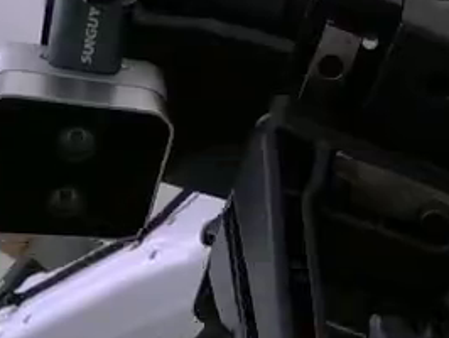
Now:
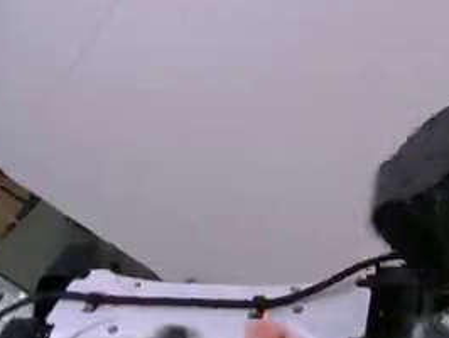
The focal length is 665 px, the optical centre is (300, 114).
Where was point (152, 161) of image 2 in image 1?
hidden
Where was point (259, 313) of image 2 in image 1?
moved
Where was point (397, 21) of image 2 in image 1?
hidden
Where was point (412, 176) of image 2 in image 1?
moved
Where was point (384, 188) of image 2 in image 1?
moved
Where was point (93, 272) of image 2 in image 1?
moved
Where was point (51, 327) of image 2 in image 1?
moved
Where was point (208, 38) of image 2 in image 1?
hidden
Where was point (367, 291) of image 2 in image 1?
moved
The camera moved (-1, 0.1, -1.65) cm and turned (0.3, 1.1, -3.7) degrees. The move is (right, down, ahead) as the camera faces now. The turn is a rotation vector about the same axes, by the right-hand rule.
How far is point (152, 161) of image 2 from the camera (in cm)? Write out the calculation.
Same point in image 1: hidden, so can't triangulate
Estimated depth ~ 91.9 cm
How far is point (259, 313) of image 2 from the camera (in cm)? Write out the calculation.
Same point in image 1: it moved, so can't triangulate
Estimated depth ~ 34.9 cm
